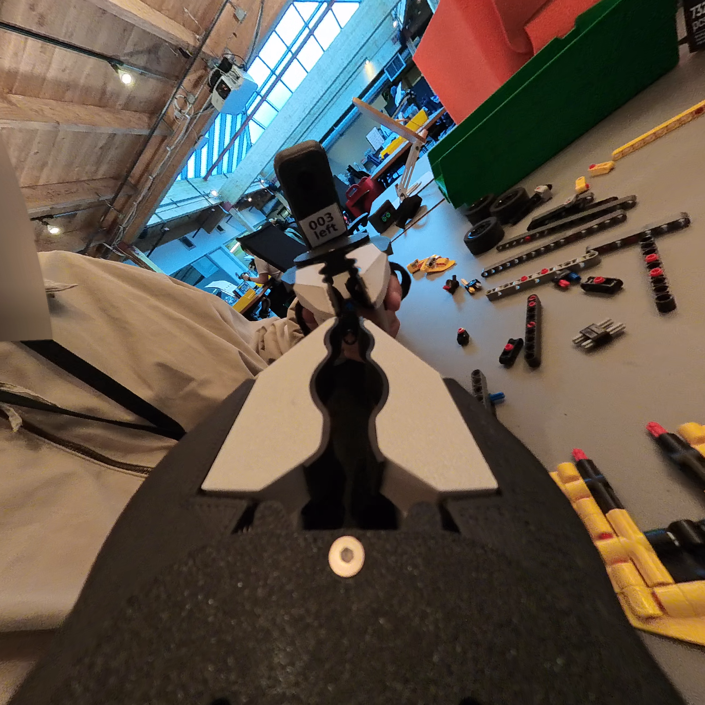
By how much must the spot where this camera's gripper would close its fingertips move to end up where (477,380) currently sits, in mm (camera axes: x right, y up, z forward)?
(90, -35, 60)

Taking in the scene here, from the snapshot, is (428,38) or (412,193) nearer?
(428,38)

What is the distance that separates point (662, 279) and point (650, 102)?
0.339m

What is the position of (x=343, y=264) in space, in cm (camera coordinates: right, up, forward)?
(-0.8, 7.7, 25.8)

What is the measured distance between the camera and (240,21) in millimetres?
3670

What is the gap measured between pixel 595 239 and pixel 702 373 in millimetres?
159

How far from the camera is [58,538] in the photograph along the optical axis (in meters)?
0.200

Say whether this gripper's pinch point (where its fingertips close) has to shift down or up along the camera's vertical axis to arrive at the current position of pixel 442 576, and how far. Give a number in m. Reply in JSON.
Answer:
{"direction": "down", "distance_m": 0.051}

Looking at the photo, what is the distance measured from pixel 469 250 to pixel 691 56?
32.1cm

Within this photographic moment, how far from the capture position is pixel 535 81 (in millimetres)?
367

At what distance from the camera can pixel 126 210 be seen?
4.788 meters

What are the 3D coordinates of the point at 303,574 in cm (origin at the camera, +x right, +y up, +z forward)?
(-0.8, -3.6, 4.7)

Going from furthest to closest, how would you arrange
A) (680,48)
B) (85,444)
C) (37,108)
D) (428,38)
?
(37,108) > (428,38) > (680,48) > (85,444)

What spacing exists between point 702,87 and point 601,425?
396mm

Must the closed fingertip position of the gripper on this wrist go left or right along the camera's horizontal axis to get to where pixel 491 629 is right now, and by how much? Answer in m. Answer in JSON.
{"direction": "right", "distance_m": 0.020}

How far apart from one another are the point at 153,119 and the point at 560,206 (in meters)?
5.730

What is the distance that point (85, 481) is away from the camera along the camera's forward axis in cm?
23.4

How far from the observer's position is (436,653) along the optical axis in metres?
0.040

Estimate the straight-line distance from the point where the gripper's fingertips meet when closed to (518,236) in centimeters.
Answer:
27.3

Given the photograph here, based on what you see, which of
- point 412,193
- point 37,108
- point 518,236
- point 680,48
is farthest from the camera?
point 37,108

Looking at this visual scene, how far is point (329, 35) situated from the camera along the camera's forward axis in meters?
4.971

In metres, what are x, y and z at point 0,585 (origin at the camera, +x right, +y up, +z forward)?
(-0.205, -0.135, 0.172)

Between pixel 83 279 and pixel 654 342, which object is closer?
pixel 654 342

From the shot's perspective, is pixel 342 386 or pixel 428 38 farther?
pixel 428 38

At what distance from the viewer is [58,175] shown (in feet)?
11.984

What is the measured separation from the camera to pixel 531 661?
0.039m

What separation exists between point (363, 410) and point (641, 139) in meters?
0.377
